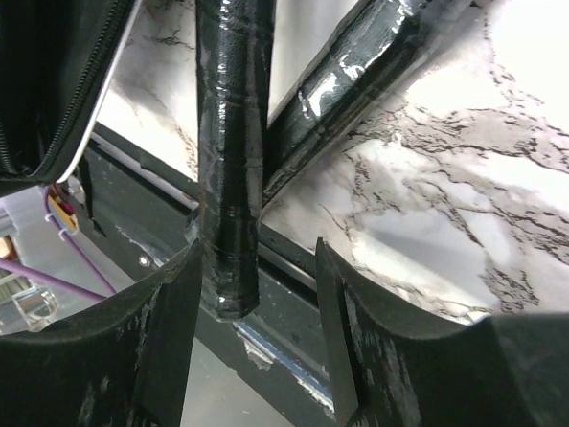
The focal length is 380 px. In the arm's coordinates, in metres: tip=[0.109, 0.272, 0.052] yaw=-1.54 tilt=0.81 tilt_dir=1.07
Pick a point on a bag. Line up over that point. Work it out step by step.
Bag: at (46, 33)
Spot straight below the gripper: (258, 252)
Gap right in the picture ≈ -0.092 m
Gap up in the picture ≈ 0.078 m
Picture right, in the arm's axes = (cos(yaw), sin(yaw)) = (cos(-1.54), sin(-1.54)) = (0.031, -1.000)
Picture up, in the arm's axes = (-sin(yaw), cos(yaw)) = (1.000, 0.031)
Move = gap right × picture right + gap up × picture up = -0.092 × (0.031, -1.000) + 0.078 × (1.000, 0.031) = (0.075, 0.094) m
New position = tip + move = (0.109, 0.272) + (0.075, 0.094) = (0.184, 0.366) m
Distance to move = √(0.075² + 0.094²) = 0.120 m
Already lined up (within 0.02 m)? 0.120 ≥ 0.02, so no
